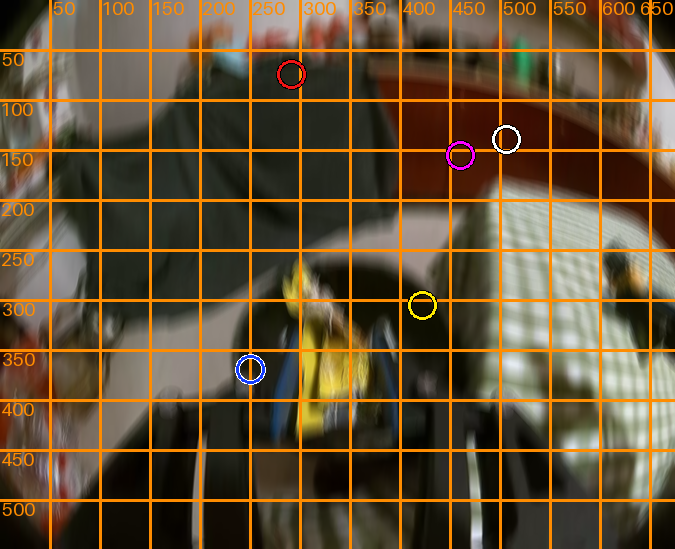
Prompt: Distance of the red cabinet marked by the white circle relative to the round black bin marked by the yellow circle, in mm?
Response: Roughly 1240 mm

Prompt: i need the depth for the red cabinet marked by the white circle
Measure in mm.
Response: Roughly 977 mm

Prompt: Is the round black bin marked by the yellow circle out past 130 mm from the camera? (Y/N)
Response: Y

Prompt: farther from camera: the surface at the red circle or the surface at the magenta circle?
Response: The surface at the magenta circle

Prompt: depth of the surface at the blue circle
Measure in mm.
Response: Roughly 235 mm

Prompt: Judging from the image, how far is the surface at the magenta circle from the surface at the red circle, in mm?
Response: Roughly 878 mm

